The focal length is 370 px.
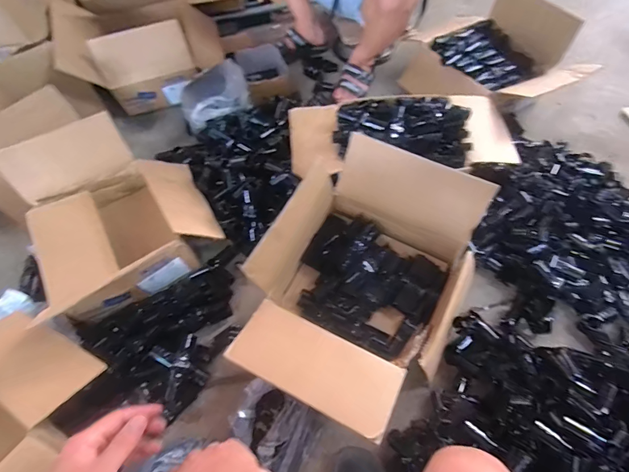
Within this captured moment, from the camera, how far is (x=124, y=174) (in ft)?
3.276

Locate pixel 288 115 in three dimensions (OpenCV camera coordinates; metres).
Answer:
(-0.071, -0.341, 1.053)

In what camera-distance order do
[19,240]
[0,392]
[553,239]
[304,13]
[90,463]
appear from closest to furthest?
1. [90,463]
2. [0,392]
3. [553,239]
4. [19,240]
5. [304,13]

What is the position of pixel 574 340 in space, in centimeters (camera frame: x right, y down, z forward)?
(56.6, 22.8, 79.0)

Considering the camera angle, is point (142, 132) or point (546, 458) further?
point (142, 132)

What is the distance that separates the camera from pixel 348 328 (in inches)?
30.69

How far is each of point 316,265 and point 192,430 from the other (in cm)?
41.8

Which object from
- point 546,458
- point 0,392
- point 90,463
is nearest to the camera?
point 90,463

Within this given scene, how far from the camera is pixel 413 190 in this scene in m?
0.812

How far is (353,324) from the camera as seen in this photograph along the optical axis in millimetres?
781

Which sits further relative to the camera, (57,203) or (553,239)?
(57,203)

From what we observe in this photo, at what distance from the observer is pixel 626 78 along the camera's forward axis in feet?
4.376

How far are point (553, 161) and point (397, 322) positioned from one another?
63.8cm

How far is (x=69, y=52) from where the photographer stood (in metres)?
1.178

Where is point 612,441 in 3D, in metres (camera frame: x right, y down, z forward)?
(0.460, 0.315, 0.557)

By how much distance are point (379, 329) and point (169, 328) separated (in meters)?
0.455

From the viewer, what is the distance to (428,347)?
68.7 cm

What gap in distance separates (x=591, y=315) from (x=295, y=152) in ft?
2.597

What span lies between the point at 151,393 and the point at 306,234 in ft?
1.449

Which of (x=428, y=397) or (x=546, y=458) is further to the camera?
(x=428, y=397)

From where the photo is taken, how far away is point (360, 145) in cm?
78.3

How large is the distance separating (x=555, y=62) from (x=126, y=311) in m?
1.434

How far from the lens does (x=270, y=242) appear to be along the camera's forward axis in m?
0.662
